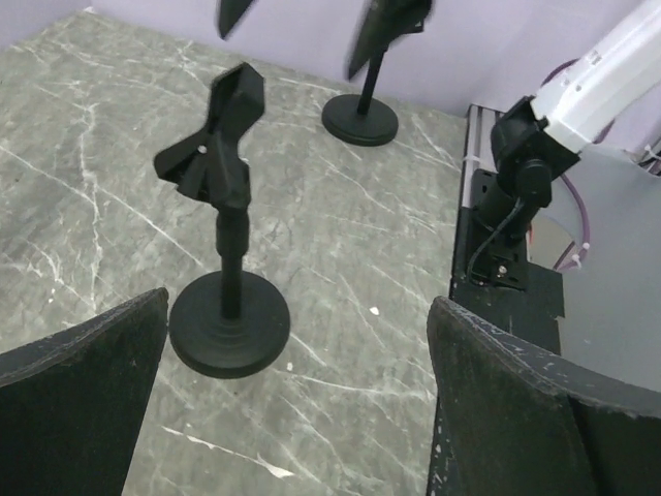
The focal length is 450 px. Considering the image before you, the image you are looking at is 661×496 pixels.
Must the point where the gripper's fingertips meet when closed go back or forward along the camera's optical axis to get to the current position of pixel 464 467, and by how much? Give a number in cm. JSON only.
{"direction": "back", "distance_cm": 3.5}

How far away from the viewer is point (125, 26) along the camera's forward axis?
75.3cm

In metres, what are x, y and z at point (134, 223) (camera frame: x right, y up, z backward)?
(-0.211, 0.026, -0.473)

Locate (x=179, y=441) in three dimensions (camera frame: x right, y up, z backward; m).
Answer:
(-0.117, -0.150, -0.338)

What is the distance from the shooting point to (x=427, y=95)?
0.767m

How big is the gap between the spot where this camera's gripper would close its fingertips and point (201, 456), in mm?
248

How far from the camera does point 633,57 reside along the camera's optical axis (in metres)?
0.384

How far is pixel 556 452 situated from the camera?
2.80 inches

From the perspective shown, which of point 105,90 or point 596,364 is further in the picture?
point 105,90

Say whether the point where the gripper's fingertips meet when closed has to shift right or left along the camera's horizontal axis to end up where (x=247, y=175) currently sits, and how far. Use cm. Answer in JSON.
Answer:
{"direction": "left", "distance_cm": 3.9}

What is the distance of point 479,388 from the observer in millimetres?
103

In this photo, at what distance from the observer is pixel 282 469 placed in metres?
0.339

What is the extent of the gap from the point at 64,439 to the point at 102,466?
0.021 metres

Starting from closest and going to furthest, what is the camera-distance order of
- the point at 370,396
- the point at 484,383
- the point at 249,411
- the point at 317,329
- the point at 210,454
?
1. the point at 484,383
2. the point at 210,454
3. the point at 249,411
4. the point at 370,396
5. the point at 317,329

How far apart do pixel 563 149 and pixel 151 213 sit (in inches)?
17.03

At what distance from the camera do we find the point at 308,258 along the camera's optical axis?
0.481 meters

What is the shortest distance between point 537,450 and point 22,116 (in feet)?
2.219

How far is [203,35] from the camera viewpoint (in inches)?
30.74

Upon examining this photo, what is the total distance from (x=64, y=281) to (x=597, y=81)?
1.715ft

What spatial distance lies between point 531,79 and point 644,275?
13.61 inches

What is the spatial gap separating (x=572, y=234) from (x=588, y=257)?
0.131 feet

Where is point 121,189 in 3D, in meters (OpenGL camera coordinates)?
(-0.240, 0.067, -0.501)

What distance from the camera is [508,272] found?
506 mm

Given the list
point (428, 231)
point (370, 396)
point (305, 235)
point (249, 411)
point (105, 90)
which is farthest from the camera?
point (105, 90)

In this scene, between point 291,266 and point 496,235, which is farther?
point 496,235

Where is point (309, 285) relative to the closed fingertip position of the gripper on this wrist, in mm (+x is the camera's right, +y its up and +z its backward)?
(-11, -20, -310)
